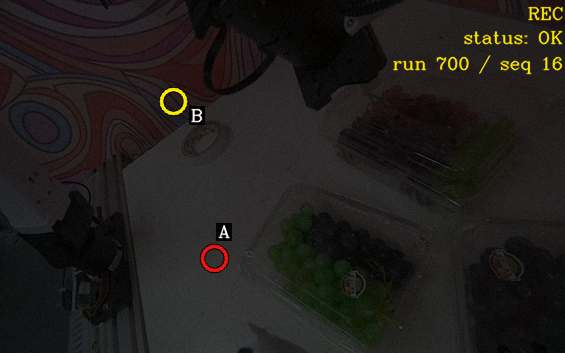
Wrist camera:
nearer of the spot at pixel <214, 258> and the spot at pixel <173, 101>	the spot at pixel <214, 258>
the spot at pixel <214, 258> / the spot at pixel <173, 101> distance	43.8 cm
